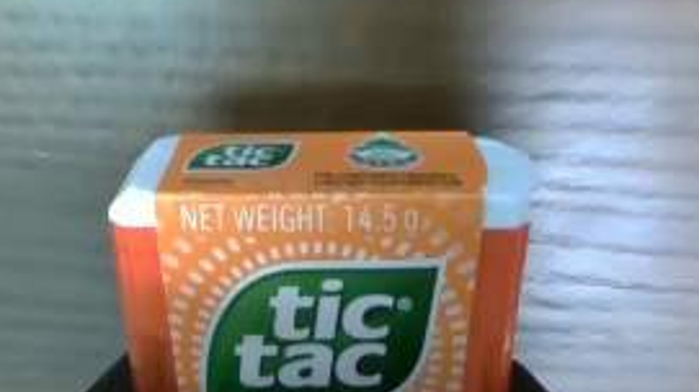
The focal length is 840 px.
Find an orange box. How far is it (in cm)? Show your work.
Pixel: (318, 248)
Endpoints: (130, 346), (509, 346)
Apparent span = 509 - 130 = 379 px
Physical span ~ 3.5 cm
Depth = focal length * physical span / apparent span = 840 * 3.5 / 379 = 7.8 cm
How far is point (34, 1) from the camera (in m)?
0.10
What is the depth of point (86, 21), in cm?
10.3
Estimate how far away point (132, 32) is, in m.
0.10
